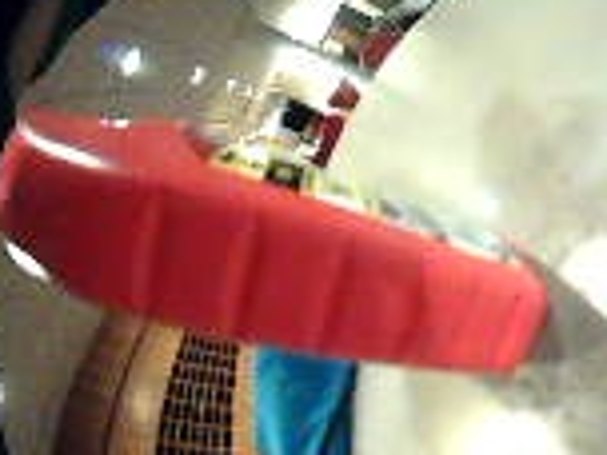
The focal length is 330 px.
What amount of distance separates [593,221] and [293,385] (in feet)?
0.793

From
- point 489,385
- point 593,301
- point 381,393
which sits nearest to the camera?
point 593,301

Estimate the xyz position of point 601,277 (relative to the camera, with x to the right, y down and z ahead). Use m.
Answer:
(0.093, 0.015, 0.073)

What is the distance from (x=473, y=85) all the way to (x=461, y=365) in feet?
0.672

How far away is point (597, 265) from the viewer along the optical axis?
0.076 m

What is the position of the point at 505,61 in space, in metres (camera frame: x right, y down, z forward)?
(0.120, -0.118, 0.174)

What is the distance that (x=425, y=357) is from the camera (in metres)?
0.086

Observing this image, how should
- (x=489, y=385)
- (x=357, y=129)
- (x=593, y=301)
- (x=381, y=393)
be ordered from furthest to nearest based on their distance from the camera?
(x=357, y=129) > (x=381, y=393) > (x=489, y=385) > (x=593, y=301)

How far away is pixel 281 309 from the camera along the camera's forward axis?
0.078 meters

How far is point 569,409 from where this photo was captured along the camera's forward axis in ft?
0.225

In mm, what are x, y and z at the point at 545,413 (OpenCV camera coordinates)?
(77, 66, 78)

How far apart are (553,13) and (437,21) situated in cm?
30.4

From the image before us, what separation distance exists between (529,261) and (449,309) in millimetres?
56

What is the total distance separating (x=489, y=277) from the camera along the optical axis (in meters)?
0.085

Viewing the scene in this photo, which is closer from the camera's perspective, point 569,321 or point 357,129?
point 569,321

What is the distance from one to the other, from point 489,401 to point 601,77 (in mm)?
154

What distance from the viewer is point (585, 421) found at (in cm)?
6.1

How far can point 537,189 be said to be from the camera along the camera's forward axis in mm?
115

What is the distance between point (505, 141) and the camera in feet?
0.485

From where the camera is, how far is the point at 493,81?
180 mm

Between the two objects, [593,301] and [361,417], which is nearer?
[593,301]

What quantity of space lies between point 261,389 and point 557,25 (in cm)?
34.4

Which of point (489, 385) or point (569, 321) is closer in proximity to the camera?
point (569, 321)
